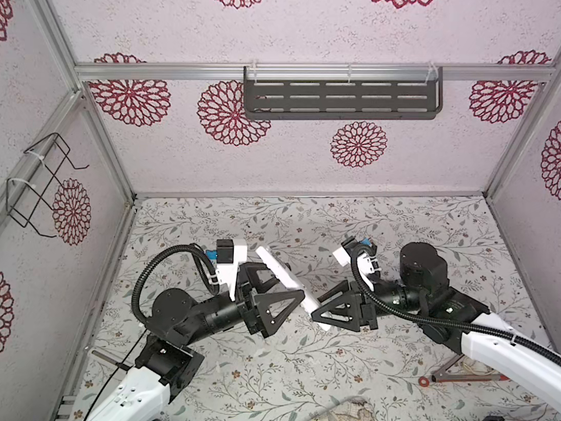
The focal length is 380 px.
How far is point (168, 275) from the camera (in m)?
1.048
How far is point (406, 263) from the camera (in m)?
0.582
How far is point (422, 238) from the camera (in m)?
1.127
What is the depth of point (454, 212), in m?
1.195
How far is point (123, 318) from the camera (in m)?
0.965
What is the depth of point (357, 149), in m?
1.164
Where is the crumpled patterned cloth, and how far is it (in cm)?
(345, 418), 77.8 cm
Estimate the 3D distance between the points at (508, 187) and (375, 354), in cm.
71.9
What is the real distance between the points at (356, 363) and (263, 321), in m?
0.412
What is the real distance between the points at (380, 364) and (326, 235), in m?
0.402
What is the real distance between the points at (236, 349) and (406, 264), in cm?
50.3
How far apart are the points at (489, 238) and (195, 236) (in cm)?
87.2
